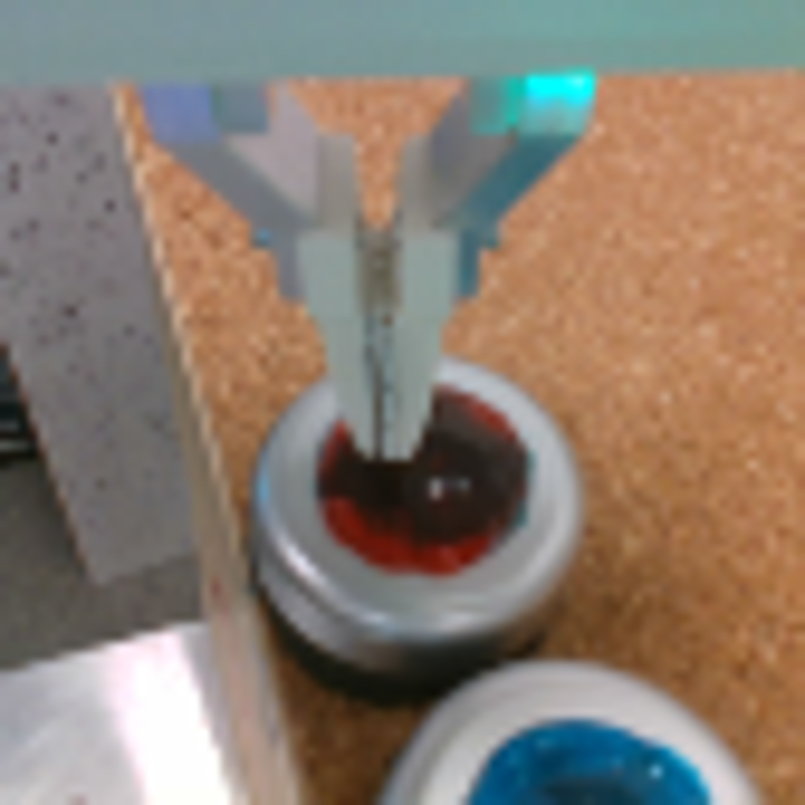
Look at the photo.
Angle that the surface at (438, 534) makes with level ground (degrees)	36°
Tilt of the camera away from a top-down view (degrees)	37°
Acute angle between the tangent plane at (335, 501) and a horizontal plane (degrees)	35°
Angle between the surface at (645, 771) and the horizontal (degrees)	3°
